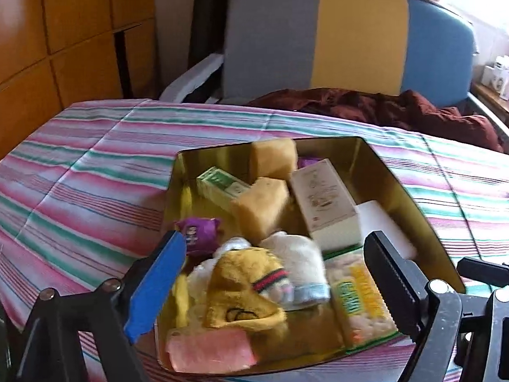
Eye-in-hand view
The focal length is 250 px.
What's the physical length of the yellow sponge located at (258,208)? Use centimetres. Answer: 6.7 centimetres
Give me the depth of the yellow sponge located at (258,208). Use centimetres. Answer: 24.2 centimetres
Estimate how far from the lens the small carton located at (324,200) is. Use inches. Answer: 10.0 inches
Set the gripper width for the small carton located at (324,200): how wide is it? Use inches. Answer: 2.1 inches
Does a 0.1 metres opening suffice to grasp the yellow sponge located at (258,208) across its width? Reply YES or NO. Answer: YES
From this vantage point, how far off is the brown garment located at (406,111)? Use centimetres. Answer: 77.6 centimetres
